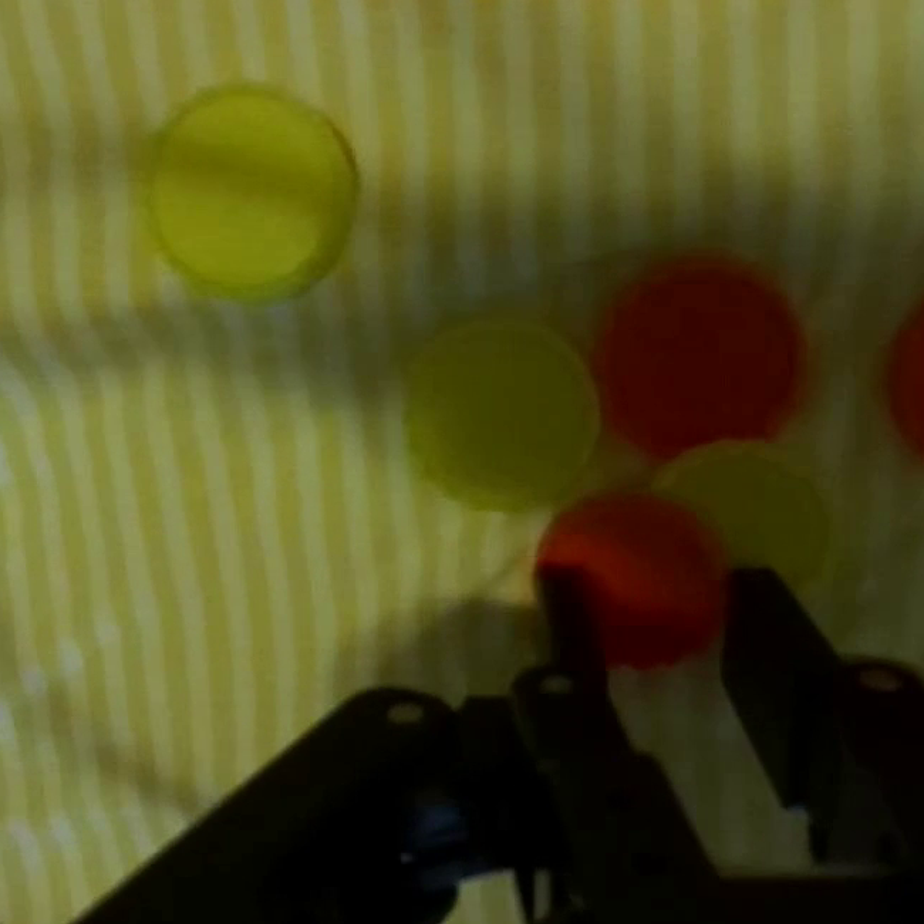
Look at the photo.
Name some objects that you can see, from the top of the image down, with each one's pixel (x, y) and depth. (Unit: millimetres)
1. yellow plastic disc: [252, 189]; 156 mm
2. yellow plastic disc: [501, 414]; 168 mm
3. yellow plastic disc: [764, 512]; 165 mm

